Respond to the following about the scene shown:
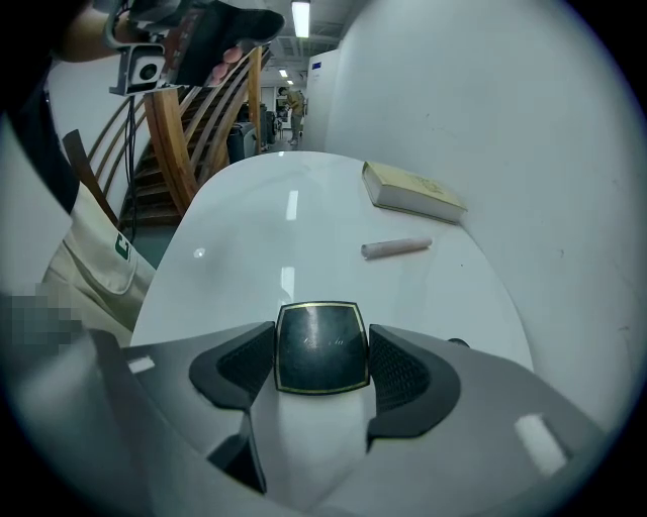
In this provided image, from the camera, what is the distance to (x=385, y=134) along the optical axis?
1.973ft

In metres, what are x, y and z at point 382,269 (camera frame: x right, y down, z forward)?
(0.071, 0.018, 0.179)

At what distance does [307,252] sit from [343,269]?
4.6 cm

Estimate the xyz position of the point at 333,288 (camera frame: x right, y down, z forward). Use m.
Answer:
(0.009, 0.035, 0.155)

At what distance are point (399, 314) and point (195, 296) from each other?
8.26 inches

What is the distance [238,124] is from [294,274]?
2500mm

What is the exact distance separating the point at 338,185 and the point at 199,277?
300 millimetres

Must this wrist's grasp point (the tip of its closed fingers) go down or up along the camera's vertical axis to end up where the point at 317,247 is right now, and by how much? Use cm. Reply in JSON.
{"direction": "up", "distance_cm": 6.1}

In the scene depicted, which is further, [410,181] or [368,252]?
[410,181]

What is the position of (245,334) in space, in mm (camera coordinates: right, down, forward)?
(-41, 41, 69)

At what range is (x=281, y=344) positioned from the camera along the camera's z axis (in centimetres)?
9.0

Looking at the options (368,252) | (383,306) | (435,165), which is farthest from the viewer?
(435,165)

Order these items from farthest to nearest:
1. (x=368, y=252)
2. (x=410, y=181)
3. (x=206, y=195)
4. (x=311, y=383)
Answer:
(x=410, y=181) → (x=206, y=195) → (x=368, y=252) → (x=311, y=383)

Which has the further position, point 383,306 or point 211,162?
point 211,162

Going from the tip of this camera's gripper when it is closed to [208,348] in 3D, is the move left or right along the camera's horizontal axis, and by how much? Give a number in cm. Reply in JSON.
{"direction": "left", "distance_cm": 4.0}

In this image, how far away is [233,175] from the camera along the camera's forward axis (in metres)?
0.304

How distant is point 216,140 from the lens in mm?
1214

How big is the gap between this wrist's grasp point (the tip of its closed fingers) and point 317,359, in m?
0.025

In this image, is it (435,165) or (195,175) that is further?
(195,175)

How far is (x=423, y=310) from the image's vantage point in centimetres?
14.8

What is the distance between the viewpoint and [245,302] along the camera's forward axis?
13.2 cm

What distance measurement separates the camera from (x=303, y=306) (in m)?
0.104

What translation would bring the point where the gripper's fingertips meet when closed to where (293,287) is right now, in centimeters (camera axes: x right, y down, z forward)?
(-2.4, -2.0, 4.3)

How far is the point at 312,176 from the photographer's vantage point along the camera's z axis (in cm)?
33.2

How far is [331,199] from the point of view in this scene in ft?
0.887

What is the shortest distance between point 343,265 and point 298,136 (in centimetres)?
420.7

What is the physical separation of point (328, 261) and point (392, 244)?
0.089m
